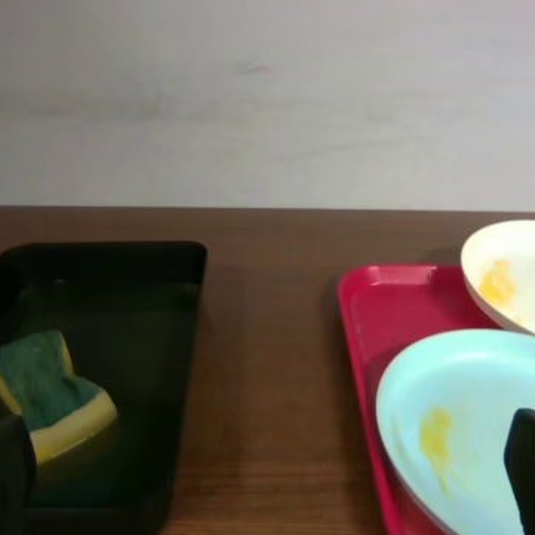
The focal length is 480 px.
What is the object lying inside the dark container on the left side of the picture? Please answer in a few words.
A green and yellow sponge
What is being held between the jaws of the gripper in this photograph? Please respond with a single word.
Nothing
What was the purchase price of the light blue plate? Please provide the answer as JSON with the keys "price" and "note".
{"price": null, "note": "The purchase price cannot be determined from the photograph."}
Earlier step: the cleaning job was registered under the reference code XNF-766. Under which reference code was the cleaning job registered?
The cleaning job was registered under the reference code XNF-766.
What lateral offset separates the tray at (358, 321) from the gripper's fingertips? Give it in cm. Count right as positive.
7.5
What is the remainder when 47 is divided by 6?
The remainder when 47 is divided by 6 is 5.
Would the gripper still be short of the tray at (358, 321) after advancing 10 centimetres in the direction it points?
Yes.
